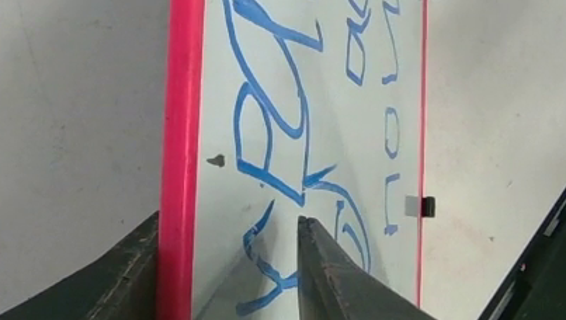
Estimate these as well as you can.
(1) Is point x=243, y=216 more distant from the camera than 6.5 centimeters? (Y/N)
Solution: Y
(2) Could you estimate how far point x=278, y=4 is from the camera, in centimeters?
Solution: Roughly 16.1 centimeters.
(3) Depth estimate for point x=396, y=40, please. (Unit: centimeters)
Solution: Its depth is about 31.1 centimeters.
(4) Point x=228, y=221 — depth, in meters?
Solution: Roughly 0.134 meters from the viewpoint.
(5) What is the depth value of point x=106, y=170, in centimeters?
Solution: 29.1 centimeters from the camera.
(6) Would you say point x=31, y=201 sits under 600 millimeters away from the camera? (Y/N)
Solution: Y
